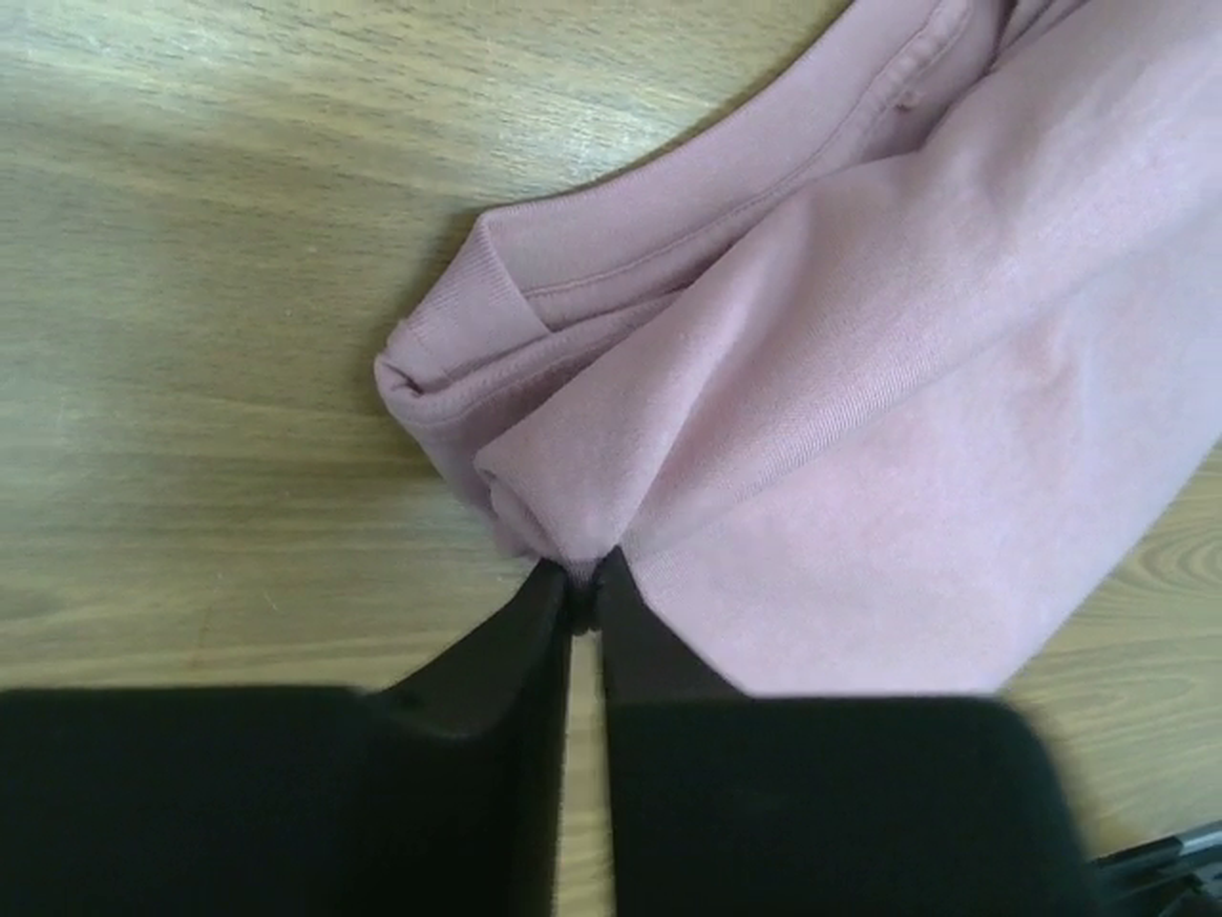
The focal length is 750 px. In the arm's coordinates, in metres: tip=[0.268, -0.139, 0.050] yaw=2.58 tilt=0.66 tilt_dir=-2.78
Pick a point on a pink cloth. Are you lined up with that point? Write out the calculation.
Pink cloth: at (867, 362)
Going straight down, the gripper lands at: (523, 494)
Offset right in the image ≈ 0.052 m
Offset up in the image ≈ 0.039 m
Image right, in the arm's axes = (cos(yaw), sin(yaw)) = (cos(2.58), sin(2.58)) = (-0.846, 0.533)
Image up, in the arm's axes = (-sin(yaw), cos(yaw)) = (-0.533, -0.846)
Move = offset right × image right + offset up × image up = 0.052 × (-0.846, 0.533) + 0.039 × (-0.533, -0.846) = (-0.065, -0.005) m
Target = tip + move = (0.268, -0.139) + (-0.065, -0.005) = (0.203, -0.144) m
Distance to move = √((-0.065)² + (-0.005)²) = 0.065 m
Lined up (within 0.02 m)? 0.065 ≥ 0.02, so no
